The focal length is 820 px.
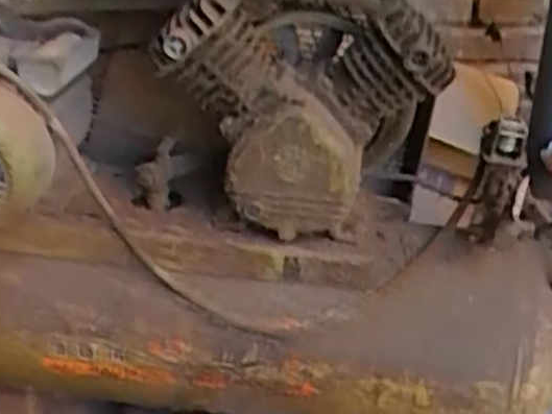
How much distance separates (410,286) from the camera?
101.9cm

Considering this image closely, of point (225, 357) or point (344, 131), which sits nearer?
point (344, 131)

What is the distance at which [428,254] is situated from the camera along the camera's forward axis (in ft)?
3.364

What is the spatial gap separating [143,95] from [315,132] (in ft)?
1.018

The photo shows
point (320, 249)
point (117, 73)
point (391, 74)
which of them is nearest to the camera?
point (391, 74)

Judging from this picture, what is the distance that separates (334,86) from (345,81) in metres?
0.014

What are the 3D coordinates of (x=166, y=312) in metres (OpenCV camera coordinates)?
(-0.135, 0.130, 1.007)

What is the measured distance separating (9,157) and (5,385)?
36.9 centimetres

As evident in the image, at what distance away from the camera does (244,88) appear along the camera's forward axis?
87.6cm

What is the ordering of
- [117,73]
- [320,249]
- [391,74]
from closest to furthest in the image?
[391,74]
[320,249]
[117,73]

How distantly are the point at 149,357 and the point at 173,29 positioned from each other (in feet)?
1.347

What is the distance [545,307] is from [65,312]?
0.601 metres

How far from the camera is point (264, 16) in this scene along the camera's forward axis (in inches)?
39.67

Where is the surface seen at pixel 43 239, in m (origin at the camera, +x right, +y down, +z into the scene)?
(-0.284, 0.040, 1.006)

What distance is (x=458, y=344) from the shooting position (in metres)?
1.012

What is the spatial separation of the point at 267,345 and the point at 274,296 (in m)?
0.063

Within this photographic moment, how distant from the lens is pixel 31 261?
1009 millimetres

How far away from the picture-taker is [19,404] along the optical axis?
1121 millimetres

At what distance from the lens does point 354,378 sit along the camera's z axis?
1003 mm

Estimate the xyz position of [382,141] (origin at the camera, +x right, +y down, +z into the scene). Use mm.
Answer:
(139, -86, 1066)

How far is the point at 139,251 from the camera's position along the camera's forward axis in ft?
3.242

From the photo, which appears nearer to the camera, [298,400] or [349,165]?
[349,165]

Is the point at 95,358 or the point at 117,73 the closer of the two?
the point at 95,358
